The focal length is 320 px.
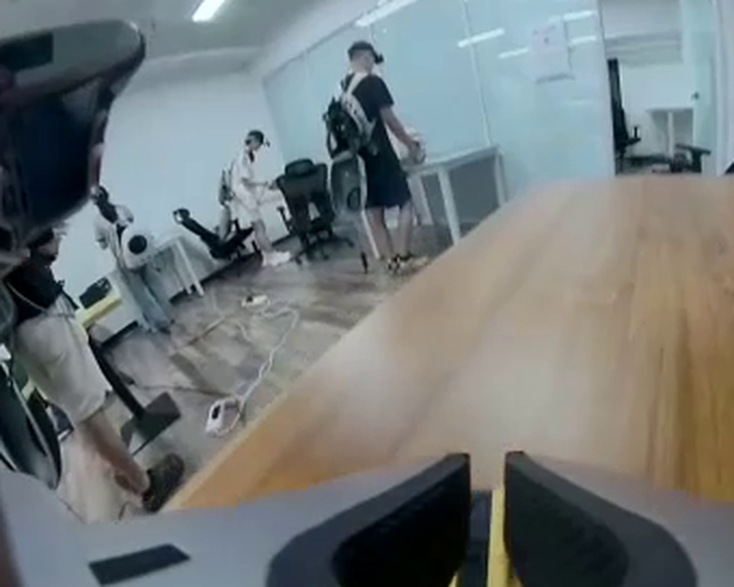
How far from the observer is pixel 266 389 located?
194.4 cm

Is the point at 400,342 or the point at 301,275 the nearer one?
the point at 400,342

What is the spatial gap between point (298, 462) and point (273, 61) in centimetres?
555.1

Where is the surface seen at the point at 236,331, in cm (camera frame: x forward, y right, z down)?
(280.4, -108.8, 30.4)

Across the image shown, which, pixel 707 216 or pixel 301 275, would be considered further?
pixel 301 275

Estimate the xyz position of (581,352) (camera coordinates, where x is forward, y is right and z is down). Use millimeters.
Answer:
(213, 163, 48)

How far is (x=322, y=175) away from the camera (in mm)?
3723

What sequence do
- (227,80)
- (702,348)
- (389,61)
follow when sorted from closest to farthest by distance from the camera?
(702,348) < (389,61) < (227,80)

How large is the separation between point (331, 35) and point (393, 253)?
2.928 m

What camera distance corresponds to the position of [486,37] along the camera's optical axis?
2.377 meters

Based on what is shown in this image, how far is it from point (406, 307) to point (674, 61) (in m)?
5.450

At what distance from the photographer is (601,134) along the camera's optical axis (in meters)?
2.123

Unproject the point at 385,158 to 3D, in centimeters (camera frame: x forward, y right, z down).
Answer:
(227.2, 9.5, -95.5)

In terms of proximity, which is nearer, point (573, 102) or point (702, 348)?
point (702, 348)

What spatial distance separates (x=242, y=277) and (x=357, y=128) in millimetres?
2634

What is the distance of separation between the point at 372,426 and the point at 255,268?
4343 millimetres

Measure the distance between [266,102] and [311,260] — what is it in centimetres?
292.0

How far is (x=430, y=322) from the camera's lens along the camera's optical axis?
12.98 inches

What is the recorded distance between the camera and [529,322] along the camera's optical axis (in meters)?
0.269

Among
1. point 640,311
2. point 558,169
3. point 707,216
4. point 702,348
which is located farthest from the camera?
point 558,169

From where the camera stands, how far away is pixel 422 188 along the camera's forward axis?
12.177 ft

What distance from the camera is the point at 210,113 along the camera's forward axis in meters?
4.604

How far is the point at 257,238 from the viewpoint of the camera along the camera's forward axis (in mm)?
4278
